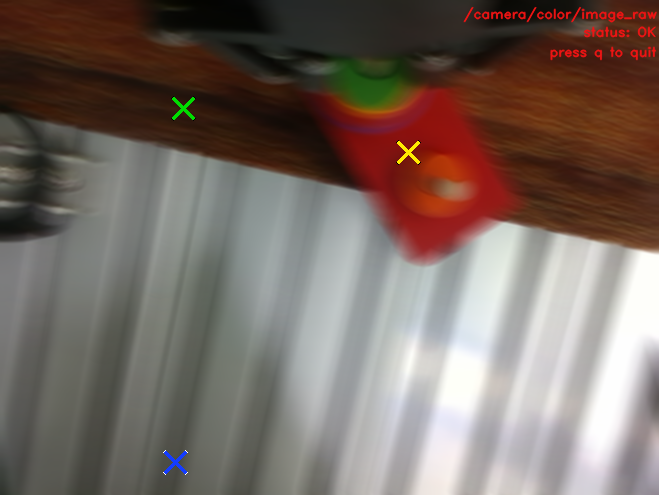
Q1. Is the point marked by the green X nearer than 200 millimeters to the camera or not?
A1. no

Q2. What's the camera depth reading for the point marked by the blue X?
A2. 332 millimeters

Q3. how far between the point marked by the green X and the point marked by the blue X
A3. 183 millimeters

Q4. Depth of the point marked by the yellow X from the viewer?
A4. 289 millimeters

